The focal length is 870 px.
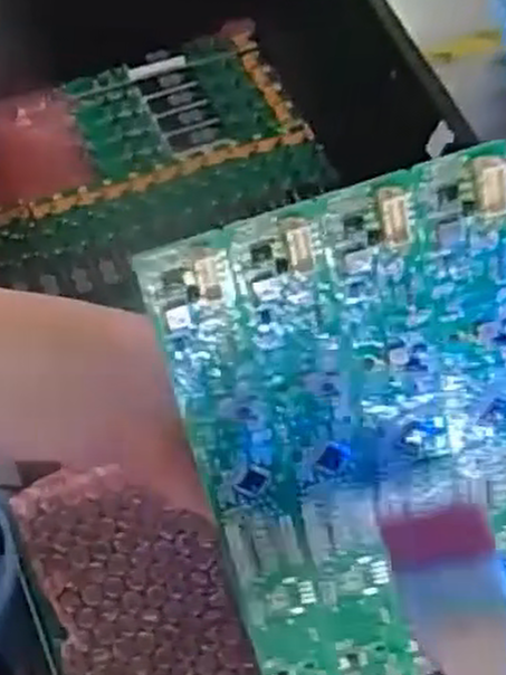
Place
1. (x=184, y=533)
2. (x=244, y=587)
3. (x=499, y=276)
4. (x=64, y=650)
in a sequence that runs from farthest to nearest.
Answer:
(x=184, y=533) > (x=64, y=650) > (x=244, y=587) > (x=499, y=276)

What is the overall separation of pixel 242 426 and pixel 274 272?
0.048 meters

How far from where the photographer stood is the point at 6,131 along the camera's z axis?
91.8 centimetres

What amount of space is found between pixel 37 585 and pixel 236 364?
0.628ft

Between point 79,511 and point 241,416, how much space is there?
0.574 ft

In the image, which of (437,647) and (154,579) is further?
(154,579)

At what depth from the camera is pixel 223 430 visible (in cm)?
26.6

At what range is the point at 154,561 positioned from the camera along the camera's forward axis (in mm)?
405

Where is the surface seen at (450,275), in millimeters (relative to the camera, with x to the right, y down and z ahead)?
(54, -16, 260)

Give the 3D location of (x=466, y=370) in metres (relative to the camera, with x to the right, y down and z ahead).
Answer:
(0.062, 0.011, 0.272)

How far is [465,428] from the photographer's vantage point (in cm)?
27.9

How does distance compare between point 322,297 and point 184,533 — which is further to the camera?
point 184,533

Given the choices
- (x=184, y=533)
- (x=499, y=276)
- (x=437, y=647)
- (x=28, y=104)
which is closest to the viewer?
(x=437, y=647)

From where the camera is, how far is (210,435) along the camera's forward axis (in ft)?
0.873

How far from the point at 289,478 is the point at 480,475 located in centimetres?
6.1

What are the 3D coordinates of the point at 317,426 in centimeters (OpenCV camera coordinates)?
(1.9, 2.8, 27.1)

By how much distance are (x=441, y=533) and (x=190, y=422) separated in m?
0.086

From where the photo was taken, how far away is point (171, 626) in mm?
391

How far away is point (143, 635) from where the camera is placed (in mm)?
386

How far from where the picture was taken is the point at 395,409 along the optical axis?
27.2 cm

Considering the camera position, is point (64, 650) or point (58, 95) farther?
point (58, 95)

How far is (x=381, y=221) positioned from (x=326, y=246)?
0.015 m

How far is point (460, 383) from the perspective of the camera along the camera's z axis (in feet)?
0.895
